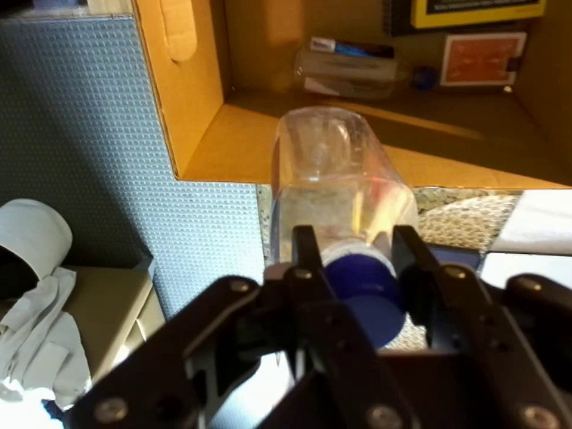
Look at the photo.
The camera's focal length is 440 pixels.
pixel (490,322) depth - 0.3 ft
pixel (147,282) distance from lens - 6.7 ft
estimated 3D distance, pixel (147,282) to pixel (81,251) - 1.2 ft
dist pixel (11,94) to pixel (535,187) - 6.0 ft
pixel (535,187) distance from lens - 1.3 ft
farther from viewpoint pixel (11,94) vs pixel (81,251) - pixel (81,251)
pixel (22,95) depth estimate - 5.3 ft
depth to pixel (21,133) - 5.7 ft
